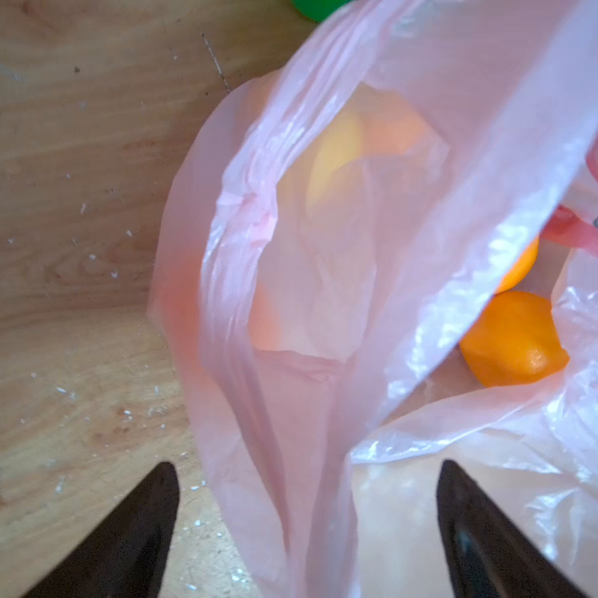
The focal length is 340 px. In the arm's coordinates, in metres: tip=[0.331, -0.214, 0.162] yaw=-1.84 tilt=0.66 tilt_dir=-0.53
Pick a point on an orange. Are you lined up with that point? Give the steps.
Orange: pixel (511, 347)
Where the gripper would land, going straight down: (259, 401)
Offset right in the picture ≈ 0.160 m
Offset up in the picture ≈ 0.035 m
Picture right, in the arm's axes = (cos(yaw), sin(yaw)) = (cos(-1.84), sin(-1.84)) = (-0.266, -0.964)
Picture up, in the arm's axes = (-sin(yaw), cos(yaw)) = (0.964, -0.266)
Move = offset right * picture right + offset up * picture up = 0.160 * (-0.266, -0.964) + 0.035 * (0.964, -0.266) = (-0.009, -0.164) m
Goal = tip + move = (0.331, -0.214) + (-0.009, -0.164) = (0.322, -0.378) m
Length of the move = sqrt((-0.009)^2 + (-0.164)^2) = 0.164 m
Lined up (within 0.02 m)? 0.164 >= 0.02, so no
